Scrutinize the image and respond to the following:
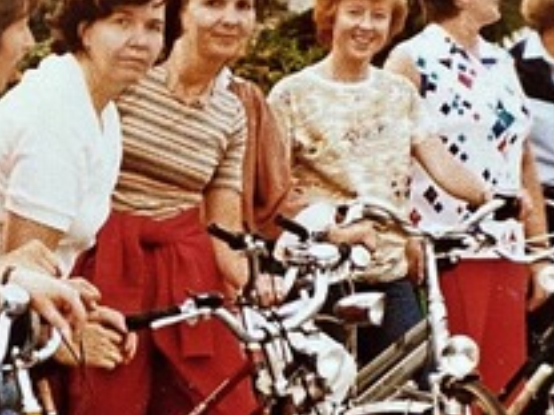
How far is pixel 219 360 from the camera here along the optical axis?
450 centimetres

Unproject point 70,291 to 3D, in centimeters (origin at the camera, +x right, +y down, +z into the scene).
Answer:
(-31, 13, 332)

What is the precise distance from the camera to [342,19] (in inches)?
198

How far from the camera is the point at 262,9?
4809 millimetres

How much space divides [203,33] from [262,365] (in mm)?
921

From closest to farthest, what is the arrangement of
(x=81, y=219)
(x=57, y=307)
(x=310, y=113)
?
(x=57, y=307) → (x=81, y=219) → (x=310, y=113)

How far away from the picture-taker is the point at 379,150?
5.16 meters

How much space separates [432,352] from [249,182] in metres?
0.54

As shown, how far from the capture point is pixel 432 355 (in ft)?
15.3

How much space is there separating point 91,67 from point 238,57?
0.61 meters

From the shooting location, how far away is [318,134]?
5089 millimetres

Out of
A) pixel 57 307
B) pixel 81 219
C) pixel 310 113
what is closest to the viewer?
pixel 57 307

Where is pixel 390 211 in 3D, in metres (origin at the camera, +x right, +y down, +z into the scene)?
(0.23, 0.01, 4.54)

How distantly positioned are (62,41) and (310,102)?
91cm

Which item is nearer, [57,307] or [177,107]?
[57,307]

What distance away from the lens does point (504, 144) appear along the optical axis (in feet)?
18.1

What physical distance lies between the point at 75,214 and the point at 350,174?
3.37ft

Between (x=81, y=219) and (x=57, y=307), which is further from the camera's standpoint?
(x=81, y=219)

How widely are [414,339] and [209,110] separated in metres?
0.67

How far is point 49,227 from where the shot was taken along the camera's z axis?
4.18 m

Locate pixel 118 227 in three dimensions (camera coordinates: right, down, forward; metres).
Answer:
(-0.32, 0.04, 4.51)

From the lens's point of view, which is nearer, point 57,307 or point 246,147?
point 57,307

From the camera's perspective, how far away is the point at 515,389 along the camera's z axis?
5.16 metres
